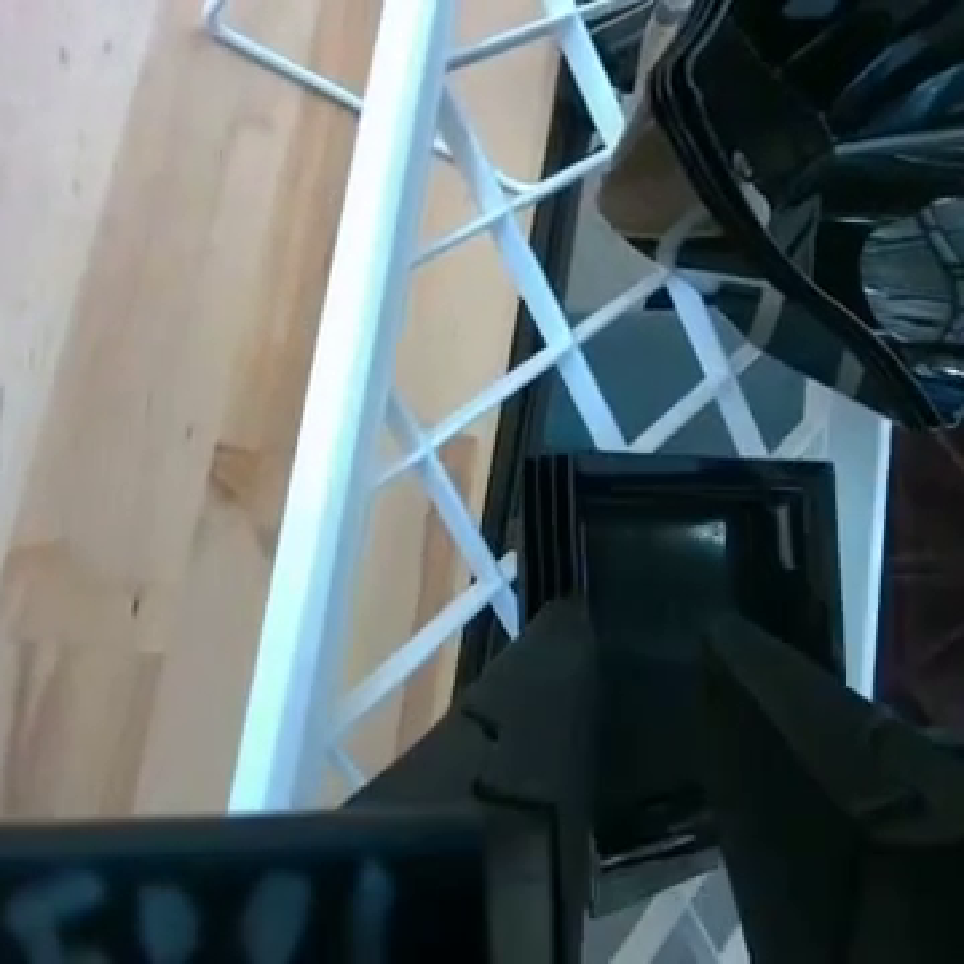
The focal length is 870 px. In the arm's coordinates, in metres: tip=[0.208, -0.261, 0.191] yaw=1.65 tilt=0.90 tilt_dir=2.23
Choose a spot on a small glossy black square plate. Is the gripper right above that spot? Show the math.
Small glossy black square plate: at (689, 547)
Spot straight below the gripper: (129, 604)
Offset right in the picture ≈ 0.028 m
Offset up in the picture ≈ 0.013 m
Picture right, in the arm's axes = (cos(yaw), sin(yaw)) = (cos(1.65), sin(1.65)) = (-0.079, 0.997)
Picture up, in the arm's axes = (-sin(yaw), cos(yaw)) = (-0.997, -0.079)
Move = offset right · picture right + offset up · picture up = 0.028 · (-0.079, 0.997) + 0.013 · (-0.997, -0.079) = (-0.015, 0.027) m
Target = tip + move = (0.208, -0.261) + (-0.015, 0.027) = (0.193, -0.234) m
Distance to move = √((-0.015)² + 0.027²) = 0.031 m
Lined up (within 0.02 m)? 0.031 ≥ 0.02, so no
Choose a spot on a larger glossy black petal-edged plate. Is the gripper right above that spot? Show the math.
Larger glossy black petal-edged plate: at (863, 162)
Spot straight below the gripper: (129, 604)
Offset right in the picture ≈ 0.061 m
Offset up in the picture ≈ 0.083 m
Picture right, in the arm's axes = (cos(yaw), sin(yaw)) = (cos(1.65), sin(1.65)) = (-0.079, 0.997)
Picture up, in the arm's axes = (-sin(yaw), cos(yaw)) = (-0.997, -0.079)
Move = offset right · picture right + offset up · picture up = 0.061 · (-0.079, 0.997) + 0.083 · (-0.997, -0.079) = (-0.088, 0.054) m
Target = tip + move = (0.208, -0.261) + (-0.088, 0.054) = (0.120, -0.207) m
Distance to move = √((-0.088)² + 0.054²) = 0.103 m
Lined up (within 0.02 m)? 0.103 ≥ 0.02, so no
